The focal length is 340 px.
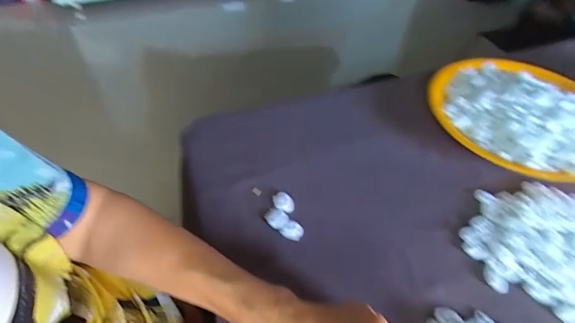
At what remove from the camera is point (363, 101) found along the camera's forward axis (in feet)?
1.629

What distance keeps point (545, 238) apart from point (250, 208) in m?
0.329

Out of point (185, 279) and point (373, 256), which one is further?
point (373, 256)

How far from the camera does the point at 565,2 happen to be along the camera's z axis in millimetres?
780

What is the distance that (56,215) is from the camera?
26.2cm

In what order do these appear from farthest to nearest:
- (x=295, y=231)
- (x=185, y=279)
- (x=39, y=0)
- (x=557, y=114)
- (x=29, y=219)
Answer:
(x=39, y=0) → (x=557, y=114) → (x=295, y=231) → (x=185, y=279) → (x=29, y=219)

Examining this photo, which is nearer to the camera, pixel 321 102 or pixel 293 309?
pixel 293 309

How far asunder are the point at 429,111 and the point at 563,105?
6.66 inches

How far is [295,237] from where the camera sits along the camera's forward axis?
371mm

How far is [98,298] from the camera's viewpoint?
0.281 m

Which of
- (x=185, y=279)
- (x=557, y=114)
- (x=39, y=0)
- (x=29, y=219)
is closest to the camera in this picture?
(x=29, y=219)

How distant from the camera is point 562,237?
14.41 inches

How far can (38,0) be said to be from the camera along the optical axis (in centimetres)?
209.8

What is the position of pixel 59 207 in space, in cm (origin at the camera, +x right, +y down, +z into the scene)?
(-17.6, 3.6, 26.2)

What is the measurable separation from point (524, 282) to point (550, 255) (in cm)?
4.6

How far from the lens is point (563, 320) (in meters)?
0.315

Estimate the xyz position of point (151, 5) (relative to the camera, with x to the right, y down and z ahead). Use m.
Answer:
(-0.810, -0.928, 2.050)

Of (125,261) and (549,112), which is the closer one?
(125,261)

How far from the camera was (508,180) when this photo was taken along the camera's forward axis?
426mm

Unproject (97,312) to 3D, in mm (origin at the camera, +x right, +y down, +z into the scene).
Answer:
(-152, 122, 269)

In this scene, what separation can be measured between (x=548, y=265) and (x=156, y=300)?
409 millimetres

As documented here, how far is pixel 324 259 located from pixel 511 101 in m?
0.343

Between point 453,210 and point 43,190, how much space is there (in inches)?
15.92
